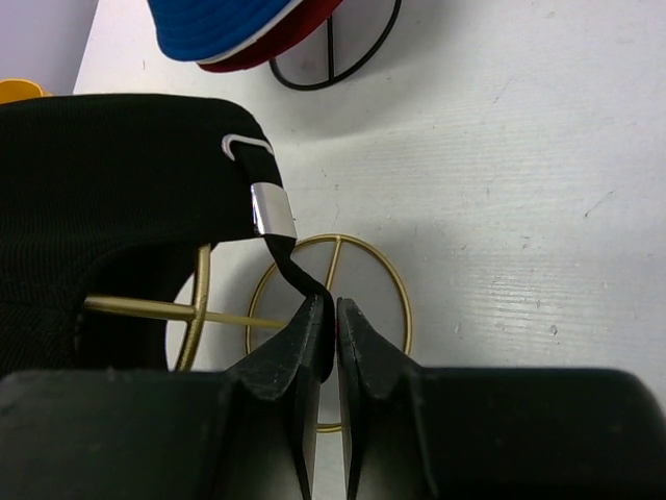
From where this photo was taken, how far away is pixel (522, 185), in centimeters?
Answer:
~25cm
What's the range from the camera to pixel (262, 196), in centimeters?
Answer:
~15cm
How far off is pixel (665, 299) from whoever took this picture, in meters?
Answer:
~0.20m
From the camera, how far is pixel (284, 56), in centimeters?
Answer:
~40cm
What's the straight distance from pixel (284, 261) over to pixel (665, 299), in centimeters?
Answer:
~20cm
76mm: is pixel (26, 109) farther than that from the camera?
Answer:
yes
